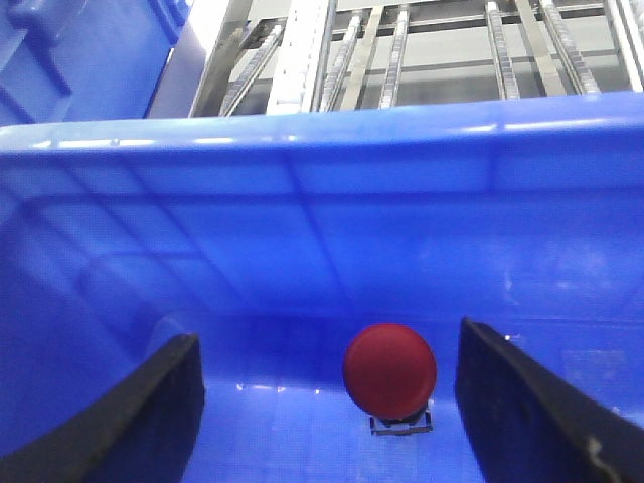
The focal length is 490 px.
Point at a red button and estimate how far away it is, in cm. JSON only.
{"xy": [389, 362], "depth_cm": 20.1}
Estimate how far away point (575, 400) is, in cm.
8.1
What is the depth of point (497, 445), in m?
0.095
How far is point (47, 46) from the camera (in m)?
0.309
